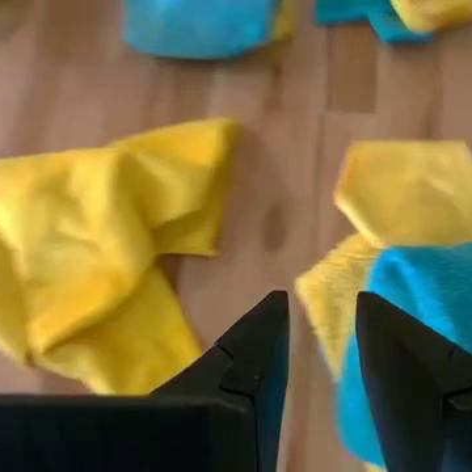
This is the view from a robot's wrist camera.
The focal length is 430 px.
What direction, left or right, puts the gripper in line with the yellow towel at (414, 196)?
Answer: right
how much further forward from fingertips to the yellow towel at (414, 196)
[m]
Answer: 0.159 m
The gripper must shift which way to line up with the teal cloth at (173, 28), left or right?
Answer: left
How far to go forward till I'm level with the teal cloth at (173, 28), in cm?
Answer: 27.4 cm
